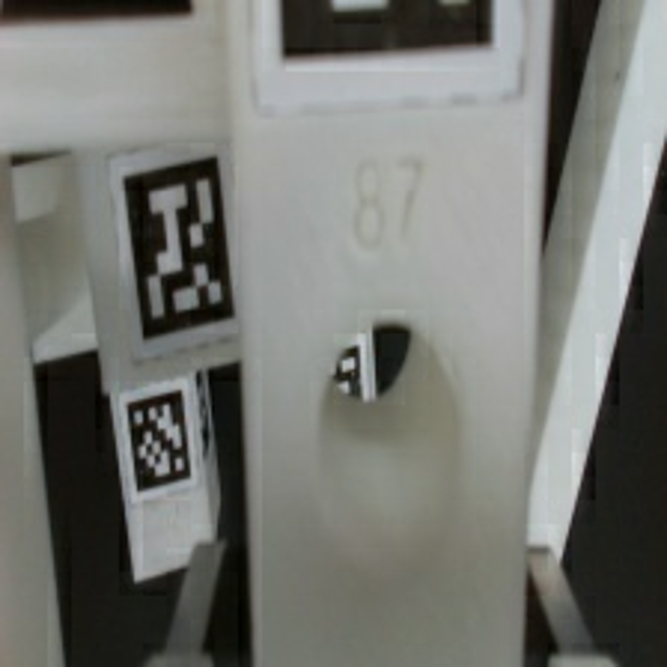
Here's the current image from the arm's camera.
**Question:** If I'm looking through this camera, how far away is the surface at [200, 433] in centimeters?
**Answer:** 18.0 cm

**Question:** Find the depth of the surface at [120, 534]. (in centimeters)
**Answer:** 21.2 cm

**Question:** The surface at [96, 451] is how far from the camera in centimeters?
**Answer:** 20.7 cm

